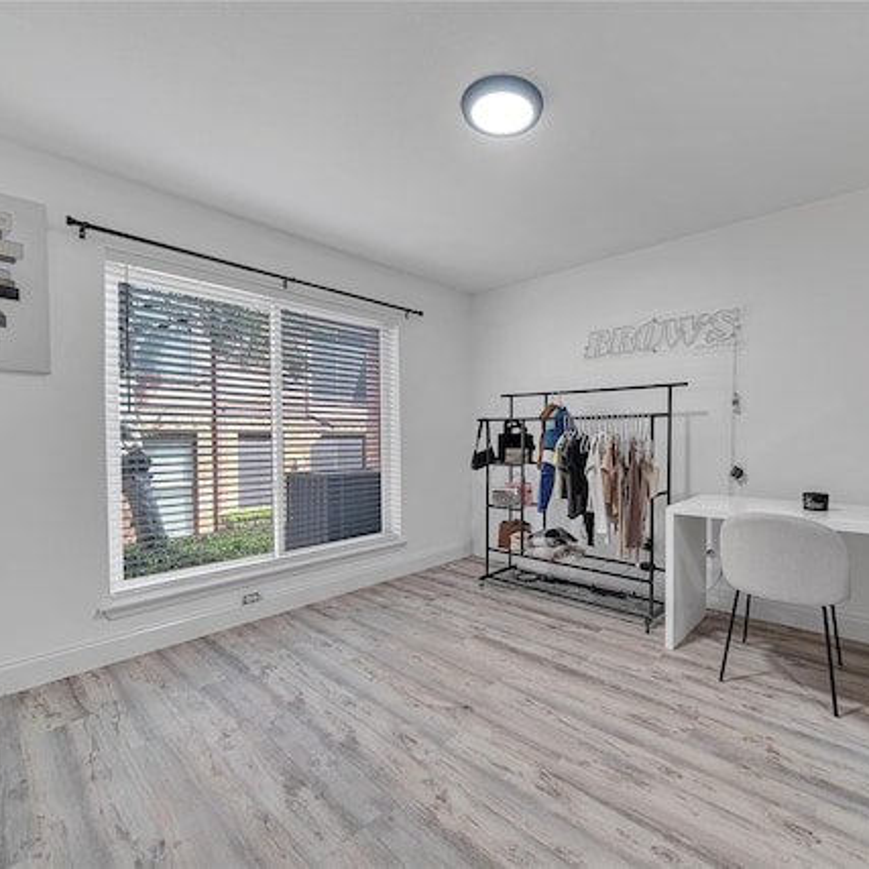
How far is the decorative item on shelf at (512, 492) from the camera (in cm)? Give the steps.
Edges: (489, 497), (535, 493)
Real size ≈ 37.5 cm
Apparent size = sqrt((535 - 489)^2 + (497 - 493)^2) = 46 px
Focal length ≈ 460 px
Distance from the camera = focal length * real size / apparent size = 460 * 37.5 / 46 = 375.0 cm
